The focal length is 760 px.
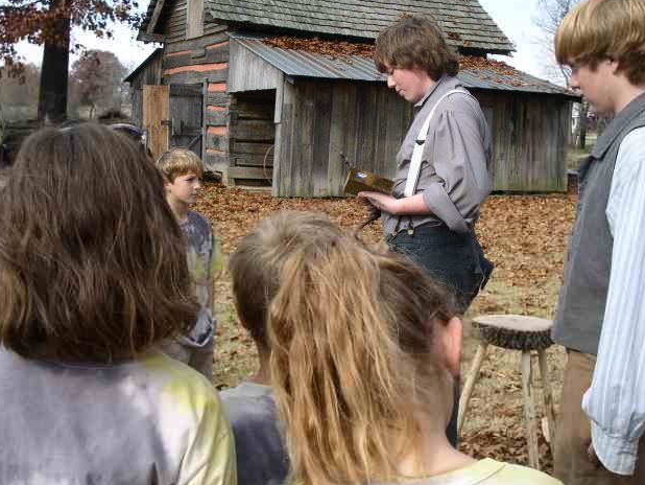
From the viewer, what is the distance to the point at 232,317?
264 inches

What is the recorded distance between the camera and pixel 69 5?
19.2 metres

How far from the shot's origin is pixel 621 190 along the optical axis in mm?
2030

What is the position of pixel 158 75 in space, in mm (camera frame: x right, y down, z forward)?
(-4479, -4537, 20598)

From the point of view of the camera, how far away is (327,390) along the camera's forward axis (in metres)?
1.26

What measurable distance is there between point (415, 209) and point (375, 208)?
1.04ft

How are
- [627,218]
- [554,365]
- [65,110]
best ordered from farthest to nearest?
1. [65,110]
2. [554,365]
3. [627,218]

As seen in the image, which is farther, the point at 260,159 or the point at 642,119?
the point at 260,159

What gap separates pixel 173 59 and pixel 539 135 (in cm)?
946

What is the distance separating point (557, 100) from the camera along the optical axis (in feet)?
59.3

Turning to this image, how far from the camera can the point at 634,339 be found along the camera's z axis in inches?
75.6

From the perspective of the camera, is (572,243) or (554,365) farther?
(554,365)

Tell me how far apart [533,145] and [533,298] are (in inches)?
431

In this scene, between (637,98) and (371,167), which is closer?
(637,98)

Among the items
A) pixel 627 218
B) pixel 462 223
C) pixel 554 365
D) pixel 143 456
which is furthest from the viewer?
pixel 554 365

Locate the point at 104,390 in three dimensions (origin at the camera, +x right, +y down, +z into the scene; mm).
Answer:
(-418, 283, 1475)

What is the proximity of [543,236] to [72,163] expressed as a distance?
10.9 m

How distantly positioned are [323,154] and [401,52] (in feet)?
40.6

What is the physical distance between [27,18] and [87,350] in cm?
1972

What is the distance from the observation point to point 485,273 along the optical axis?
130 inches

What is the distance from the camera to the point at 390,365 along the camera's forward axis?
1.25 m

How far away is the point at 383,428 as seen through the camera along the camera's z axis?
1.25 metres

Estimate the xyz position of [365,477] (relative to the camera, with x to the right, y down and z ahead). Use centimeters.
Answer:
(7, 37, 123)
